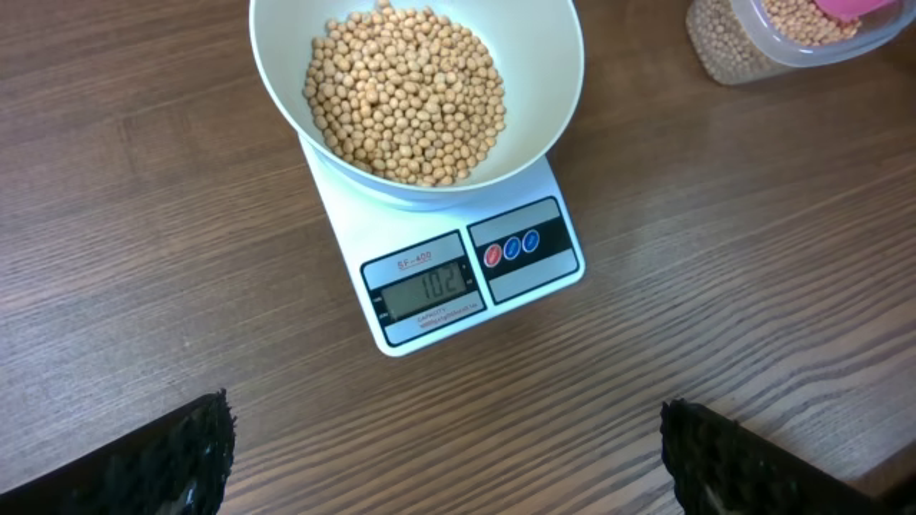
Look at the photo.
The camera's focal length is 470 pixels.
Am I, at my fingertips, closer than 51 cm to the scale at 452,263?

Yes.

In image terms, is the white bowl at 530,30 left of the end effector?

No.

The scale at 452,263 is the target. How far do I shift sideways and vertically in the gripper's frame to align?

Left by 0.4 cm / down by 6.3 cm.

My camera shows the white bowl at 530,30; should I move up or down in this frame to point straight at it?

Up.

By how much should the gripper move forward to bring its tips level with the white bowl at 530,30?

23.8 cm.

